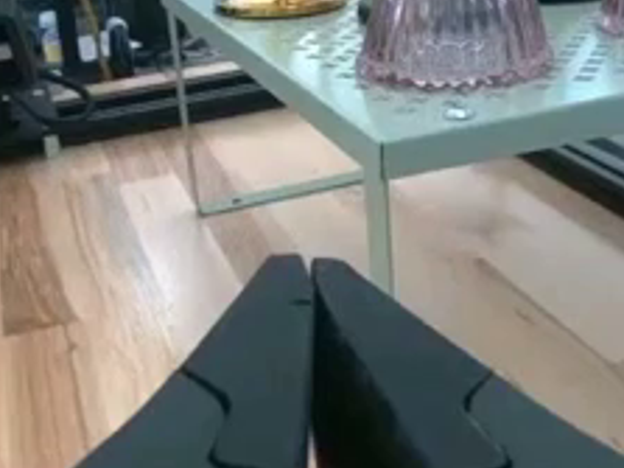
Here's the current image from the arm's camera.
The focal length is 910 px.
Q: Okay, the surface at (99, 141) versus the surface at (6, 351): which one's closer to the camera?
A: surface at (6, 351)
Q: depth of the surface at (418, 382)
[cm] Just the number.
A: 7.4
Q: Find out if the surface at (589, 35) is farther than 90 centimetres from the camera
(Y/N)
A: N.
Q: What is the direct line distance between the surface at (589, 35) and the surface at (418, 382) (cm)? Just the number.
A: 31.5
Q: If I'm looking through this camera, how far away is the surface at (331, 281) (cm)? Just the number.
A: 9.7
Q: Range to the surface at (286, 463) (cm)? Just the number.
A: 6.2
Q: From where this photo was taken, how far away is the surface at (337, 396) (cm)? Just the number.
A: 8.5
